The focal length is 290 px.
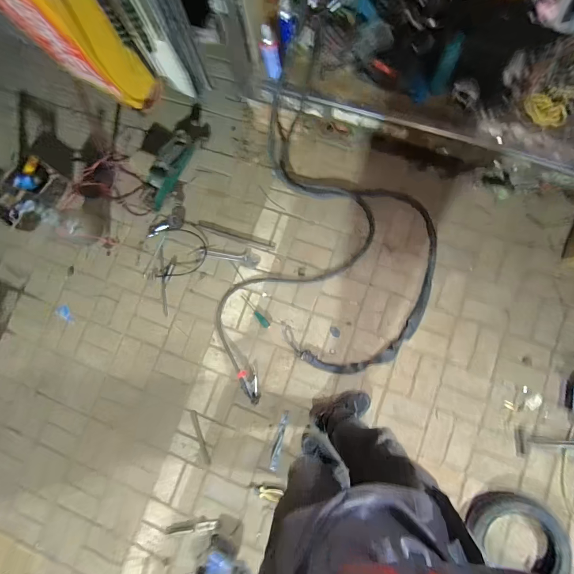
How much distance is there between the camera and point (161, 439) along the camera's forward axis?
124.9 cm

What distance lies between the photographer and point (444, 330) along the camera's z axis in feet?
3.927

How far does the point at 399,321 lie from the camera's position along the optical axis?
1.215 m

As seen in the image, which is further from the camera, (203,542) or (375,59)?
(203,542)

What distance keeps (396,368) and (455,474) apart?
1.455ft

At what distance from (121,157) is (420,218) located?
1440 mm

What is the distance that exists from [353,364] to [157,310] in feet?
2.982

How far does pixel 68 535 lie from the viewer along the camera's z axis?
4.053 feet

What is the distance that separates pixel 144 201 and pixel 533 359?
5.970ft

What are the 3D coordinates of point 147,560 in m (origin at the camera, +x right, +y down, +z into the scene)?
(-0.576, 1.130, 1.185)

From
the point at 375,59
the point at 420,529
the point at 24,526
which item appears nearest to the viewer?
the point at 420,529

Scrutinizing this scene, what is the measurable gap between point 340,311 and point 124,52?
1.192 meters

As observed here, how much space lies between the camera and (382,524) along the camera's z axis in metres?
0.435

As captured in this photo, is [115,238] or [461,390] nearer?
[461,390]

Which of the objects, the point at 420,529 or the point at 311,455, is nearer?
the point at 420,529

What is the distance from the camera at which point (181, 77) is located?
1.016 meters

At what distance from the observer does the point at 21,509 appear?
125.3cm

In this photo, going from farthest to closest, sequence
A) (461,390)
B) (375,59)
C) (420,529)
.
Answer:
(461,390)
(375,59)
(420,529)

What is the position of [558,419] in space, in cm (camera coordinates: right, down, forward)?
(104.1, 50.8, 110.1)

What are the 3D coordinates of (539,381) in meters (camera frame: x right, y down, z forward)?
(0.988, 0.369, 1.123)

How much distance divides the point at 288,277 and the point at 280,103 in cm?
70.2

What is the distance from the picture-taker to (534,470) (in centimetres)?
109.8

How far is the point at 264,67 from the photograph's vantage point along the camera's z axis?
3.515 feet
